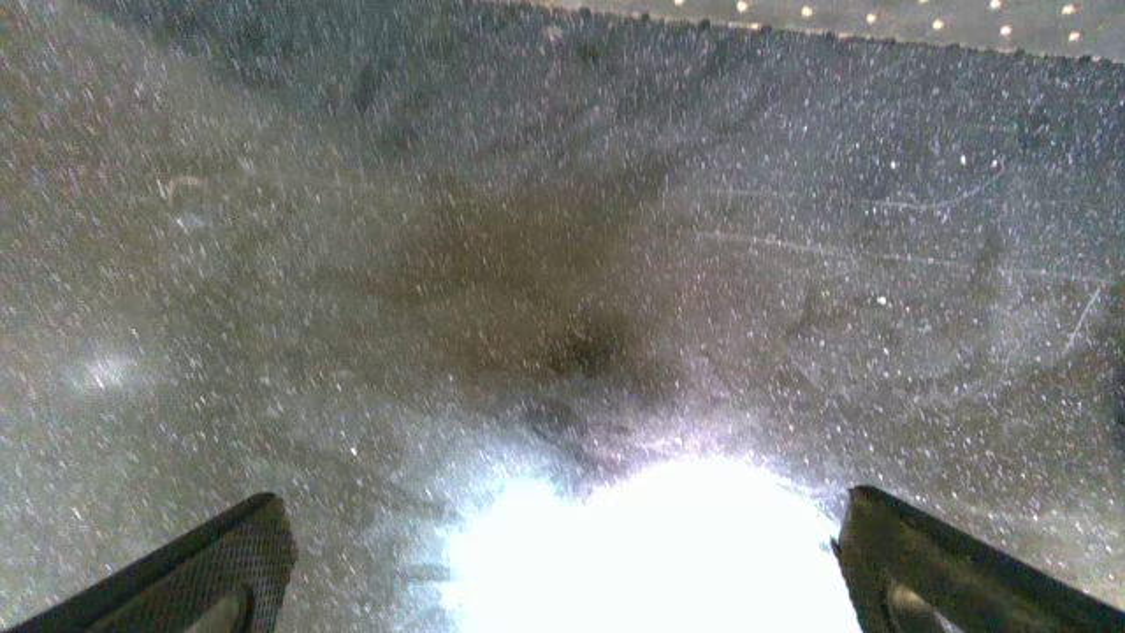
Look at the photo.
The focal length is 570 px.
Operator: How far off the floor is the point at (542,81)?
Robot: The point at (542,81) is 0.0 centimeters above the floor.
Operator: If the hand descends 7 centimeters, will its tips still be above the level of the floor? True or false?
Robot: True.
